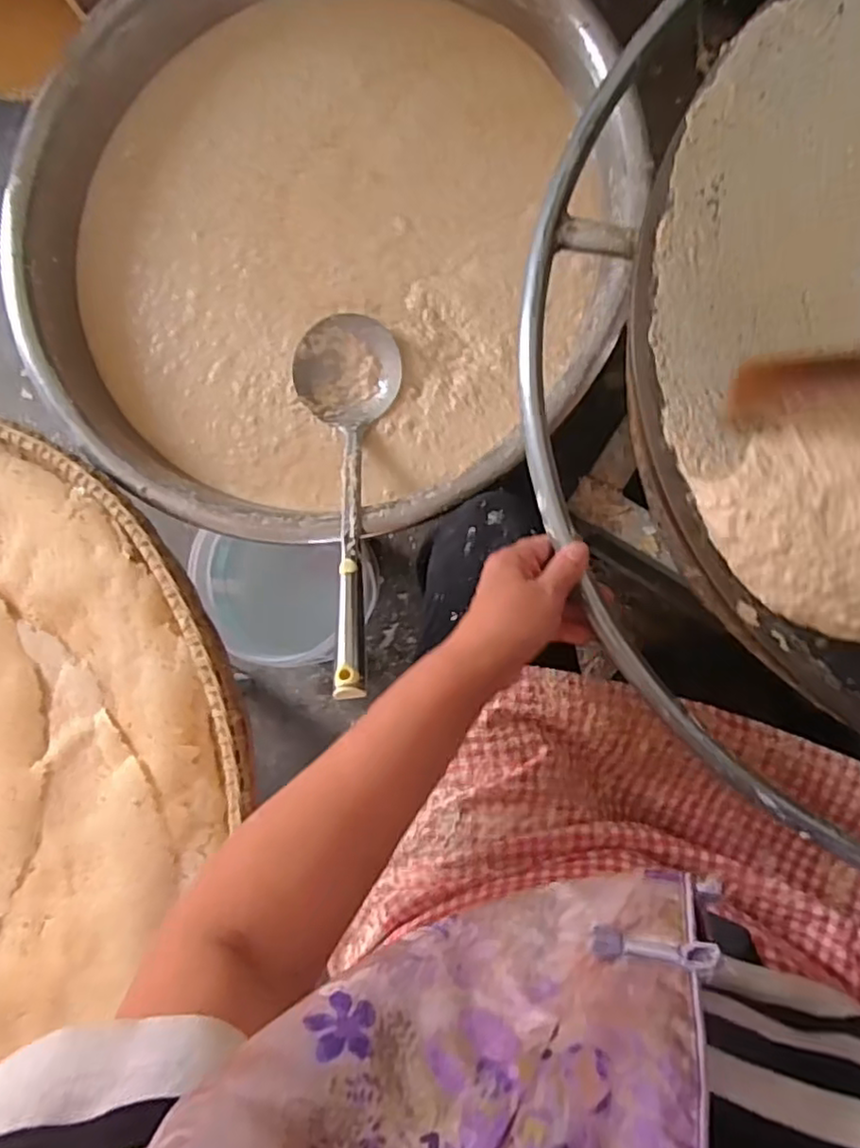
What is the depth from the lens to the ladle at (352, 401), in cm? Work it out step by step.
Edges: (347, 313), (347, 700)
True size across the line of sight ≈ 34.7 cm
Apparent size = 700 - 313 = 387 px
Focal length ≈ 670 px
Distance = focal length · true size / apparent size = 670 · 34.7 / 387 = 60.1 cm
